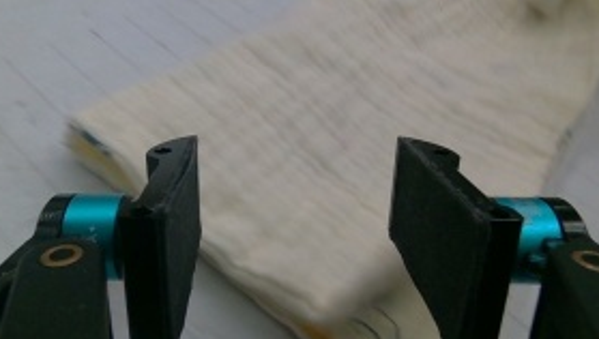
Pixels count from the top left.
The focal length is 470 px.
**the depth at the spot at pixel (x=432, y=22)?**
28.7 cm.

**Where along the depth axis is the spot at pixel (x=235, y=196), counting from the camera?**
16.2 cm.

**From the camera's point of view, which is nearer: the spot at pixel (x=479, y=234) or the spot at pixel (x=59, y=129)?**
The spot at pixel (x=479, y=234).

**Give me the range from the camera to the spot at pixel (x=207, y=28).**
22.5 cm.

